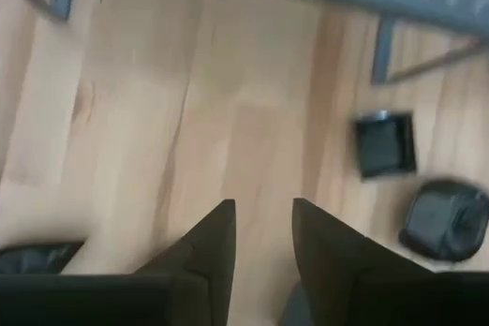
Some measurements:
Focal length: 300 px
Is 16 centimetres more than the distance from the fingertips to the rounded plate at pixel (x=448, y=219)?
no

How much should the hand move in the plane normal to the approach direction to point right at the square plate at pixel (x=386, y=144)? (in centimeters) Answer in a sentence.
To center the square plate at pixel (x=386, y=144) on the tool axis, the gripper moves 13.5 centimetres to the right and 3.6 centimetres down.

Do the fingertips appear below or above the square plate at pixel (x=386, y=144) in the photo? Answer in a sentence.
In the photo, the fingertips are below the square plate at pixel (x=386, y=144).

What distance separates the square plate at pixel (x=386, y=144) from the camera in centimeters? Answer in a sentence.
The square plate at pixel (x=386, y=144) appears at a camera distance of 29.9 centimetres.

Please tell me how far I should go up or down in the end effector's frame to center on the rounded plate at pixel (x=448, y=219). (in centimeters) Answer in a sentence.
In the tool frame, the vertical correction needed to align with the rounded plate at pixel (x=448, y=219) is 10.1 centimetres down.

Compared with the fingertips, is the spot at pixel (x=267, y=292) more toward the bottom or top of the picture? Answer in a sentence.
The spot at pixel (x=267, y=292) is closer to the bottom edge than the fingertips.

